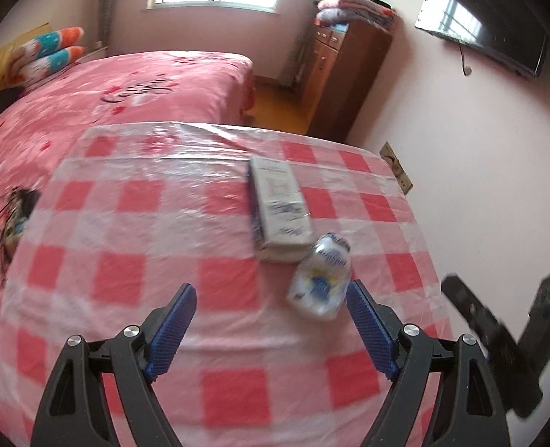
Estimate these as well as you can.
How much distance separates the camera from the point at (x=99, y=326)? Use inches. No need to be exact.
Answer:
6 inches
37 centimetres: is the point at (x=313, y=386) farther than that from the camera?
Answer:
No
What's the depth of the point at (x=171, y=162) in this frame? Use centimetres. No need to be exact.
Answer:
29 centimetres
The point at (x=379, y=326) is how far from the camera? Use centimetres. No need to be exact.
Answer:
8 centimetres
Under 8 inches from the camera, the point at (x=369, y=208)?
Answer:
No
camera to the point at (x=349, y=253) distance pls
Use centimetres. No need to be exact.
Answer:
24 centimetres
